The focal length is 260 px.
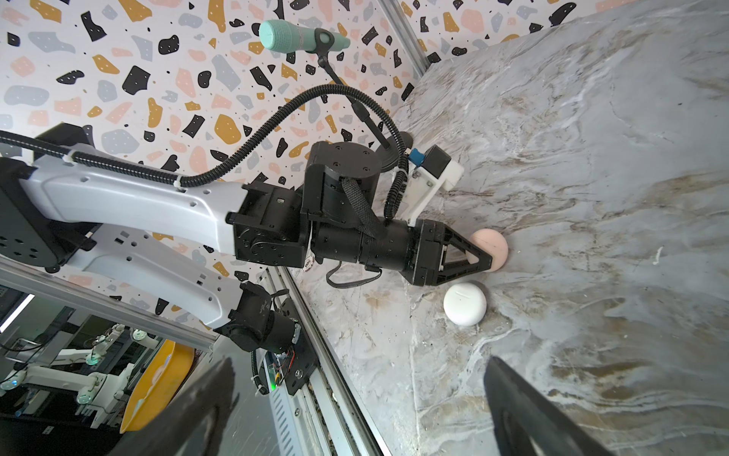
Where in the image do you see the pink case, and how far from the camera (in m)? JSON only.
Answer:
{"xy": [491, 244], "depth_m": 0.307}

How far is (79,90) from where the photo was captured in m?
0.52

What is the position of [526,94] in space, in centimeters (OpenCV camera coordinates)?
(29.4, -21.5, 44.7)

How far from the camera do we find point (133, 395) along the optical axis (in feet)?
2.55

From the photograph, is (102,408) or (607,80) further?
(102,408)

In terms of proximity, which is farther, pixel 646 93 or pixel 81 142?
pixel 646 93

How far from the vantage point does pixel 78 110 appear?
1.712 feet

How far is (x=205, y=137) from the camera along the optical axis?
630 millimetres

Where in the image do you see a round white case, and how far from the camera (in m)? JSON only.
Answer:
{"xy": [464, 303], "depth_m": 0.302}

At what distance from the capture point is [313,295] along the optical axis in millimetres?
547

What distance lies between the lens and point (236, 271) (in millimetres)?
741

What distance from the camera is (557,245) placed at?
28.9 centimetres

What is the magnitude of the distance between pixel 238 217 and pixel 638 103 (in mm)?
488

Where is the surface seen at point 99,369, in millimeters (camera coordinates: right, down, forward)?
(-1049, 546, 1032)

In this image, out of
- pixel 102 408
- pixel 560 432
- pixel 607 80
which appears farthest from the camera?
pixel 102 408

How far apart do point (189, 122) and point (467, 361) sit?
28.34 inches

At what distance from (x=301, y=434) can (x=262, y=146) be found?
23.84 inches

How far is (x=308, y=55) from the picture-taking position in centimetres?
68.3

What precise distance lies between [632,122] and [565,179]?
0.303ft
